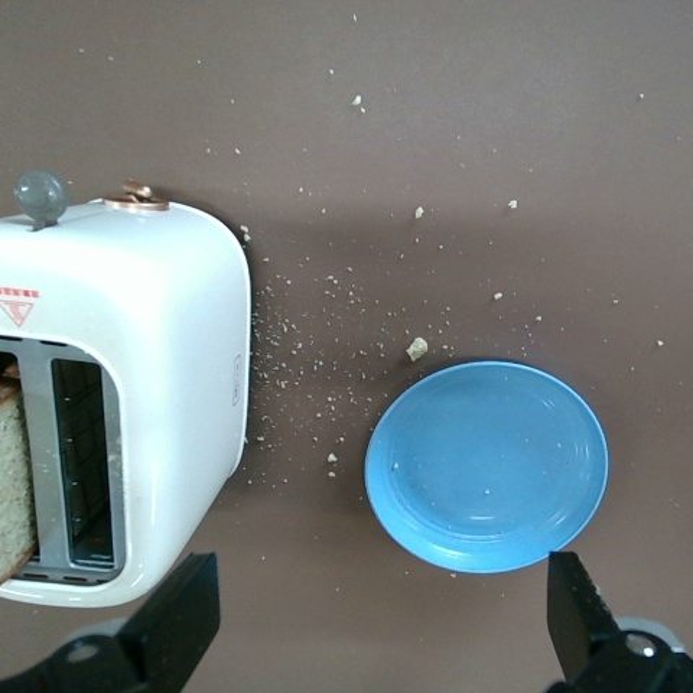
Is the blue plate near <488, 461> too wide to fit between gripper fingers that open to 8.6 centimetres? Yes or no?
yes
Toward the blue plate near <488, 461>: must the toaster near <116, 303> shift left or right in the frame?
right
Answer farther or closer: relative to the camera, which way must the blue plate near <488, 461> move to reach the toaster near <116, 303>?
closer
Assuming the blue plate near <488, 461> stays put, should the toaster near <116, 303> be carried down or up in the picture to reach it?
down
